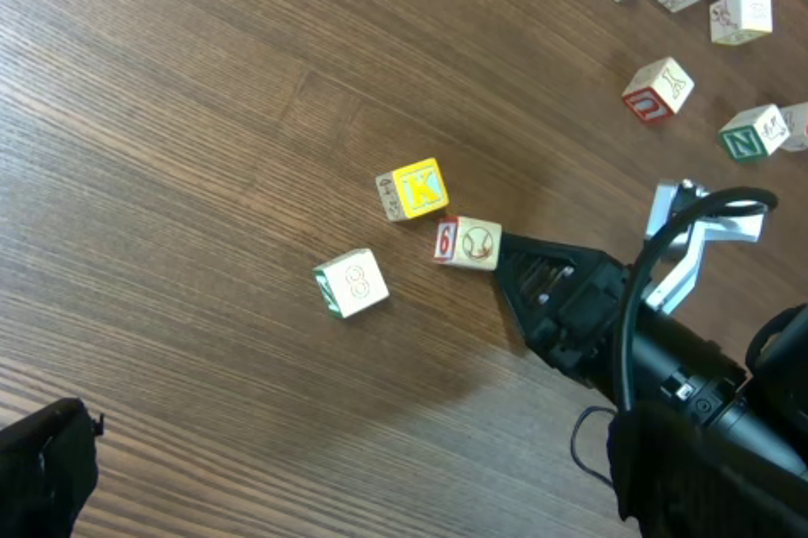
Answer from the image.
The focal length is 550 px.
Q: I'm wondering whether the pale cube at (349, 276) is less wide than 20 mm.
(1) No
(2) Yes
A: (1) No
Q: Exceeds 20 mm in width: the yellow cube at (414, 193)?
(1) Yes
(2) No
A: (1) Yes
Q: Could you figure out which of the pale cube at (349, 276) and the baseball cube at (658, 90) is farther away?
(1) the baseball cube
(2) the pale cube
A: (1) the baseball cube
